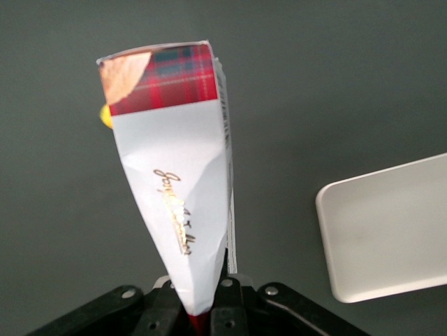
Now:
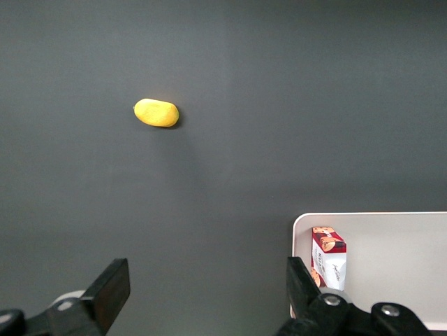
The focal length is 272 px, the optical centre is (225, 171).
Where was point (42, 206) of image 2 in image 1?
[58, 258]
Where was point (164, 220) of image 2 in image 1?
hidden
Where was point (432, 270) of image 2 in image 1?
out of view
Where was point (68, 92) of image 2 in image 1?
[38, 127]
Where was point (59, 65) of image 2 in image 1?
[16, 100]
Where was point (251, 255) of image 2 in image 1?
[296, 241]
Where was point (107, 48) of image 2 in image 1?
[63, 63]
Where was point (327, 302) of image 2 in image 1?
on the gripper
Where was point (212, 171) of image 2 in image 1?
hidden
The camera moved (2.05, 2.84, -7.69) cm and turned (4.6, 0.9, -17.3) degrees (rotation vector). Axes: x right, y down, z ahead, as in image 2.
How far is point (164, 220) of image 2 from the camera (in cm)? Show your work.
Match in image 1: hidden, so can't triangulate
Estimated depth: about 58.3 cm
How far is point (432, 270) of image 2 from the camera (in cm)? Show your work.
Match in image 1: out of view, so can't triangulate
Estimated depth: about 57.9 cm
